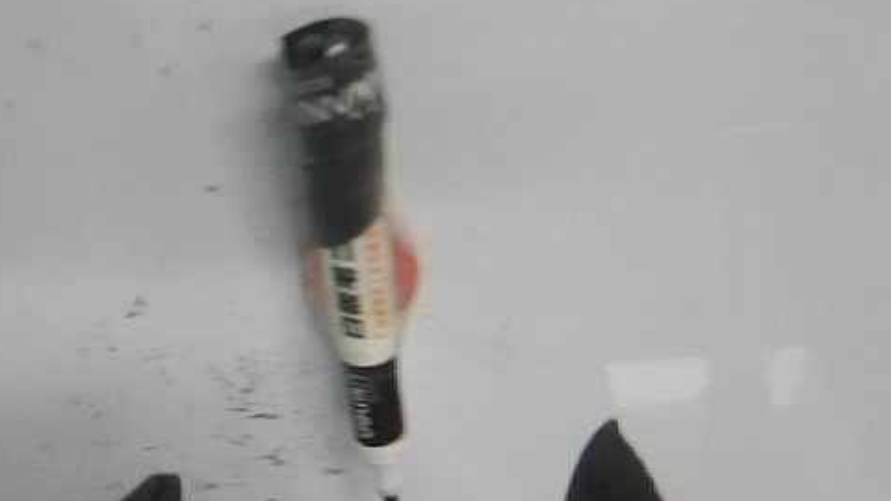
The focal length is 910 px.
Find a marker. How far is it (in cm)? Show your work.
Location: (361, 271)
Opposite edges: (307, 269), (414, 257)
Size in the image = √((414 − 307)² + (269 − 257)²) = 108 px
Physical size ≈ 2.7 cm
Depth = focal length × physical size ÷ size in the image = 910 × 2.7 ÷ 108 = 22.8 cm
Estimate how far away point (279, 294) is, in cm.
24.6
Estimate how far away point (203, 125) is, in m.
0.216
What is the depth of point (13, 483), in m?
0.280
